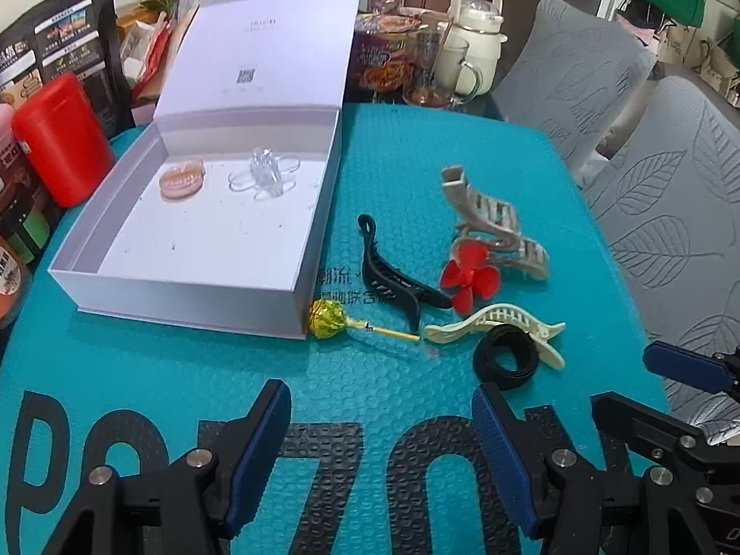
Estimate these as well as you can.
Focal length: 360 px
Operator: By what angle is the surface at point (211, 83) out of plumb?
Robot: 59°.
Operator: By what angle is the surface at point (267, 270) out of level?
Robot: 1°.
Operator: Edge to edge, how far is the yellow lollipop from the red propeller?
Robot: 5 cm.
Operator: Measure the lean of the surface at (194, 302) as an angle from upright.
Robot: 5°.
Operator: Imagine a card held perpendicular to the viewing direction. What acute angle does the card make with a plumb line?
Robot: 54°.
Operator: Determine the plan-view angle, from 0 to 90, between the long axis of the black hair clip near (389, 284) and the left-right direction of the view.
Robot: 53°.
